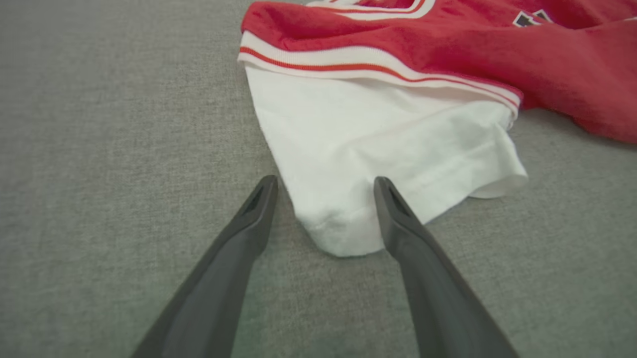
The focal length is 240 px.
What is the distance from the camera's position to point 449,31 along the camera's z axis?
0.425ft

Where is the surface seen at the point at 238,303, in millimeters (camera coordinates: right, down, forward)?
(-24, 39, 70)

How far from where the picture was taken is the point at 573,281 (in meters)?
0.11

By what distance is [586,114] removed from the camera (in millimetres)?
136

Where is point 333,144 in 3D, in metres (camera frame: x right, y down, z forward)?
(0.007, -0.013, 0.118)

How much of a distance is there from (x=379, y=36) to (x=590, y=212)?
0.15 m

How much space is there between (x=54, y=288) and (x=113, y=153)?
0.06 m

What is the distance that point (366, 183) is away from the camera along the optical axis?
0.11 meters

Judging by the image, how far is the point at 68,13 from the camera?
171 millimetres

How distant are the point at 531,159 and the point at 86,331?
21.6cm

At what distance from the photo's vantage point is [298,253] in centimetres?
9.7

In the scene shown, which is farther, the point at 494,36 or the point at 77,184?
the point at 494,36

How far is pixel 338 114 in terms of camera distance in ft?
0.42

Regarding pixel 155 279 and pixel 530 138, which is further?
pixel 530 138

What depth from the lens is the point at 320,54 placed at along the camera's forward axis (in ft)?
0.46

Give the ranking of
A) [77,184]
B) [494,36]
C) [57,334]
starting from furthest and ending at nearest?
[494,36] > [77,184] > [57,334]

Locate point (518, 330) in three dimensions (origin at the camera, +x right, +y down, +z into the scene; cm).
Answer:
(8.3, 6.7, 9.6)

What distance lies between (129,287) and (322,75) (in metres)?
0.13

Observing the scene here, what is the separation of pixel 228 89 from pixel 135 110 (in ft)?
0.16

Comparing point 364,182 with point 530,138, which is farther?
point 530,138

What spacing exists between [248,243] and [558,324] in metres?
0.14

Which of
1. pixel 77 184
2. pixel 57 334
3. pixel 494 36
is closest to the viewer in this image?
pixel 57 334

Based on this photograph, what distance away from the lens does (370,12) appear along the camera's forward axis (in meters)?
0.17
